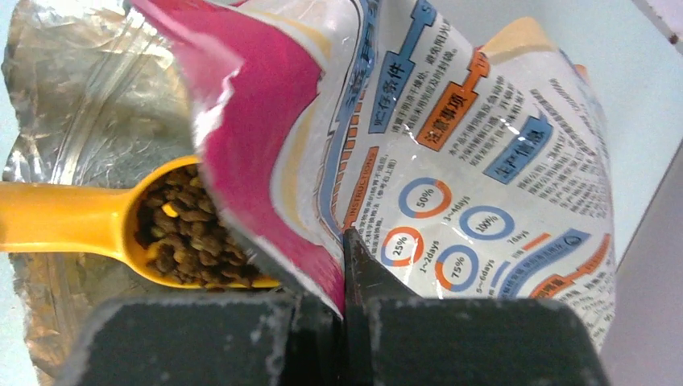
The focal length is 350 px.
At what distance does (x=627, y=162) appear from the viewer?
0.396 metres

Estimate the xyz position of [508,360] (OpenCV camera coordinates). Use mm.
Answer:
(15, 15, 30)

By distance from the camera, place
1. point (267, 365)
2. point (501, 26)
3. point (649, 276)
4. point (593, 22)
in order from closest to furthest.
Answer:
point (267, 365) < point (501, 26) < point (593, 22) < point (649, 276)

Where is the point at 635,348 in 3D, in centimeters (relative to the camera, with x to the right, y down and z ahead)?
(35.2, 18.7, 41.4)

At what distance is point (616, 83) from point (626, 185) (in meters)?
0.118

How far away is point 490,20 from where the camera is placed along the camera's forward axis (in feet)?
1.069

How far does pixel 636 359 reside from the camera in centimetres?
41.0

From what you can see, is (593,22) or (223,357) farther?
(593,22)

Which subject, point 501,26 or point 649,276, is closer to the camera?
point 501,26

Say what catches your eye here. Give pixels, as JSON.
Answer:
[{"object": "scoop", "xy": [64, 218]}]

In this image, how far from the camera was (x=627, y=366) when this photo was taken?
1.357 ft

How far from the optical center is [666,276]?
0.424 meters

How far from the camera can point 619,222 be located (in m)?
0.402

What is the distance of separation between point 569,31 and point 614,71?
2.94 inches

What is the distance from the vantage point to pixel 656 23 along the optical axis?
39.1 centimetres

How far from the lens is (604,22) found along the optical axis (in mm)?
365

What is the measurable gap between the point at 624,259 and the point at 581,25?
286mm
